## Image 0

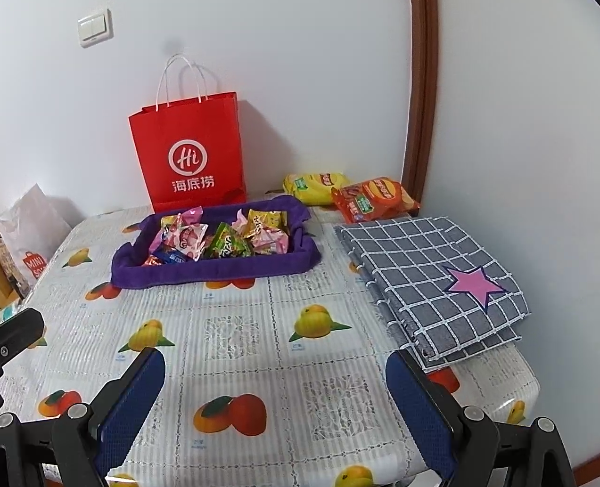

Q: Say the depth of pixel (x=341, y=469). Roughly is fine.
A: As far as I can tell, pixel (x=341, y=469) is 22 centimetres from the camera.
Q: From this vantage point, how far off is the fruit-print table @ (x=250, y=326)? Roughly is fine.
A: The estimated depth of the fruit-print table @ (x=250, y=326) from the camera is 39 centimetres.
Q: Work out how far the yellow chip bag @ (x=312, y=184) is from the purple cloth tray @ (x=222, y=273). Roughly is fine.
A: The yellow chip bag @ (x=312, y=184) and the purple cloth tray @ (x=222, y=273) are 34 centimetres apart.
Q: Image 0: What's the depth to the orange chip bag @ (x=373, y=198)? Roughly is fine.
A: The orange chip bag @ (x=373, y=198) has a depth from the camera of 63 centimetres.
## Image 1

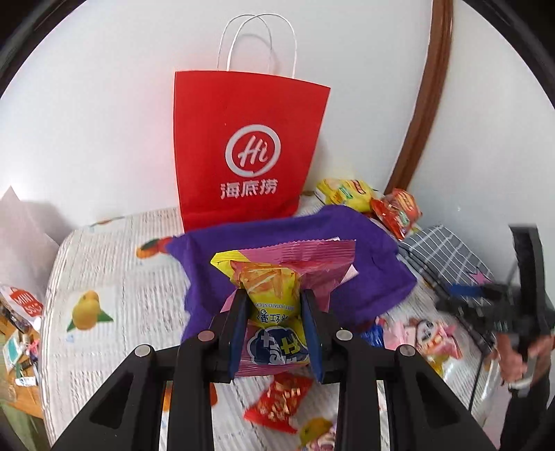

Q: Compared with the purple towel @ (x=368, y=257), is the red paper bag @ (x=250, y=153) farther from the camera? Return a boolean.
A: False
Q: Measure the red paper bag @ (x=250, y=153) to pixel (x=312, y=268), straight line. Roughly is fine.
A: The actual distance between the red paper bag @ (x=250, y=153) and pixel (x=312, y=268) is close to 22 centimetres.
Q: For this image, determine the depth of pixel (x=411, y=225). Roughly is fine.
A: The camera sees pixel (x=411, y=225) at a depth of 47 centimetres.
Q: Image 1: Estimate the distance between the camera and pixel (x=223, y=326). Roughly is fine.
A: From the lens, pixel (x=223, y=326) is about 8 centimetres away.
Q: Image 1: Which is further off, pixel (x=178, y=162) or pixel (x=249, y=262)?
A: Depth comparison of pixel (x=178, y=162) and pixel (x=249, y=262): the farther is pixel (x=178, y=162).
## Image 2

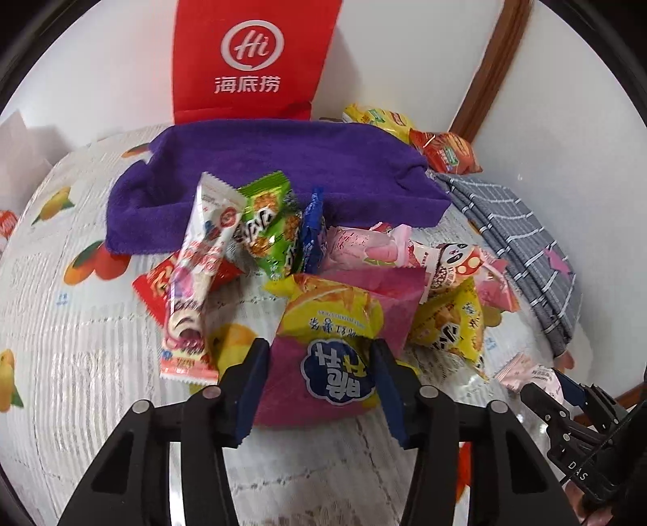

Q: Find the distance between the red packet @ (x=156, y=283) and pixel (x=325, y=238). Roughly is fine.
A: The straight-line distance between the red packet @ (x=156, y=283) and pixel (x=325, y=238) is 13 centimetres.
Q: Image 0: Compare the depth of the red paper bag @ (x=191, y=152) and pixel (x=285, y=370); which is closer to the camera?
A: Out of the red paper bag @ (x=191, y=152) and pixel (x=285, y=370), closest to the camera is pixel (x=285, y=370).
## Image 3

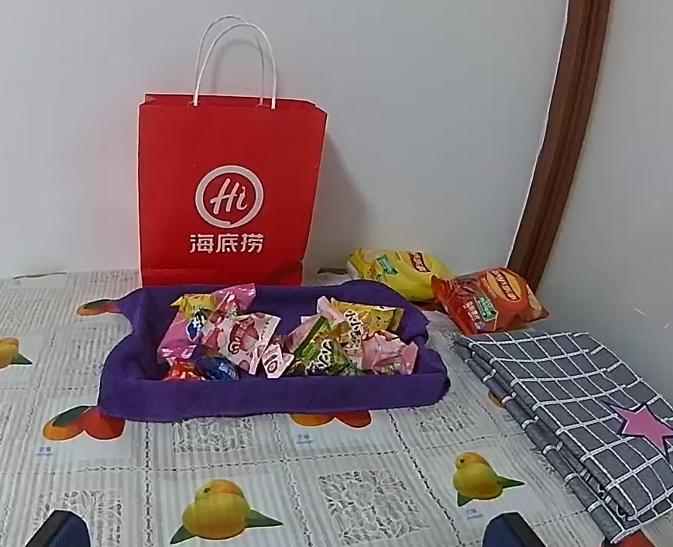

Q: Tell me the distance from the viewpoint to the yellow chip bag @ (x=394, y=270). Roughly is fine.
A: The z-distance from the camera to the yellow chip bag @ (x=394, y=270) is 73 centimetres.
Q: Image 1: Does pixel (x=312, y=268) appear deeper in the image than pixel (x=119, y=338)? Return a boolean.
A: False
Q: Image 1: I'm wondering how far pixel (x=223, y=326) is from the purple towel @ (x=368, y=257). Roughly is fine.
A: A straight line from the purple towel @ (x=368, y=257) to pixel (x=223, y=326) would be 36 centimetres long.
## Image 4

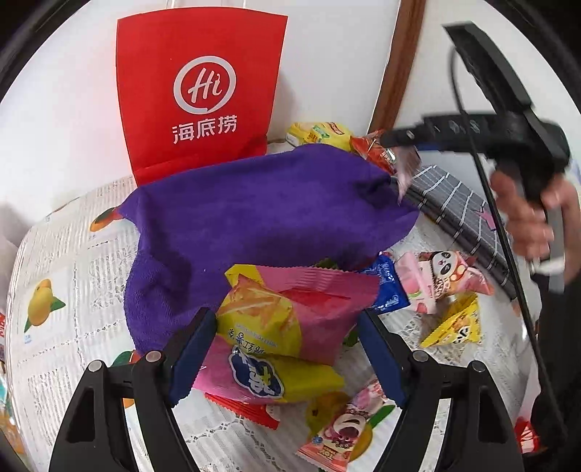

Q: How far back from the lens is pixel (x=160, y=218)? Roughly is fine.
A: The range from the camera to pixel (x=160, y=218) is 23 centimetres.
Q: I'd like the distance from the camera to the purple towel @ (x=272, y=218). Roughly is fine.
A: The photo places the purple towel @ (x=272, y=218) at a depth of 27 centimetres.
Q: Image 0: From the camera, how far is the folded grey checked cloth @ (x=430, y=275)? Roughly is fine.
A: The depth of the folded grey checked cloth @ (x=430, y=275) is 44 centimetres.
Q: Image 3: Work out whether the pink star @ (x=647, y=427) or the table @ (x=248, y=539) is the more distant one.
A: Looking at the pink star @ (x=647, y=427) and the table @ (x=248, y=539), the one further back is the pink star.
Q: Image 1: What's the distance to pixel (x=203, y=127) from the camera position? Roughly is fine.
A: The distance between the lens and pixel (x=203, y=127) is 23 centimetres.
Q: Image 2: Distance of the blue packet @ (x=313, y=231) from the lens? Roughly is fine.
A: The distance from the camera to the blue packet @ (x=313, y=231) comes out to 15 centimetres.
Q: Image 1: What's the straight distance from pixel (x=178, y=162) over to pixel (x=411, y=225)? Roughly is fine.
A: The direct distance between pixel (x=178, y=162) and pixel (x=411, y=225) works out to 53 centimetres.
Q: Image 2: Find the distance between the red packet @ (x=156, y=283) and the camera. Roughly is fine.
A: Seen from the camera, the red packet @ (x=156, y=283) lies at a depth of 14 centimetres.
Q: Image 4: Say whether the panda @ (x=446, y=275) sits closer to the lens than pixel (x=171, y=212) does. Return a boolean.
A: True
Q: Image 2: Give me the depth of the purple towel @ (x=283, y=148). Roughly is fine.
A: Looking through the camera, the purple towel @ (x=283, y=148) is about 31 centimetres away.
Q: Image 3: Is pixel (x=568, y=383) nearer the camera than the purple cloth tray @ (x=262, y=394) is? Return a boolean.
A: False
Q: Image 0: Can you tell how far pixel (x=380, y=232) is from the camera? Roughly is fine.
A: Along the camera's viewing axis, pixel (x=380, y=232) is 55 centimetres out.
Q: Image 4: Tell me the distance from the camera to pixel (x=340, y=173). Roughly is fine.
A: Along the camera's viewing axis, pixel (x=340, y=173) is 36 centimetres out.
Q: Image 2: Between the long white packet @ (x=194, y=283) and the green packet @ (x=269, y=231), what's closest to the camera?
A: Between the long white packet @ (x=194, y=283) and the green packet @ (x=269, y=231), the one that comes first in depth is the long white packet.
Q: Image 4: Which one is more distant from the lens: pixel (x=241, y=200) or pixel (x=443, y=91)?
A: Checking pixel (x=241, y=200) against pixel (x=443, y=91), the farther from the camera turns out to be pixel (x=443, y=91).
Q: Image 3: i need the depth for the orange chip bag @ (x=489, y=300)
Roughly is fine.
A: From where the picture was taken, the orange chip bag @ (x=489, y=300) is about 69 centimetres away.
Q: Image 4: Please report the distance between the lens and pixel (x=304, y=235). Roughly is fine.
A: Pixel (x=304, y=235) appears at a camera distance of 26 centimetres.
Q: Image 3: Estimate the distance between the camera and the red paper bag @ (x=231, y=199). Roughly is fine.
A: As far as I can tell, the red paper bag @ (x=231, y=199) is 59 centimetres from the camera.
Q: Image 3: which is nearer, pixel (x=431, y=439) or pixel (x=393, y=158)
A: Of pixel (x=431, y=439) and pixel (x=393, y=158), the one in front from the camera's view is pixel (x=431, y=439).
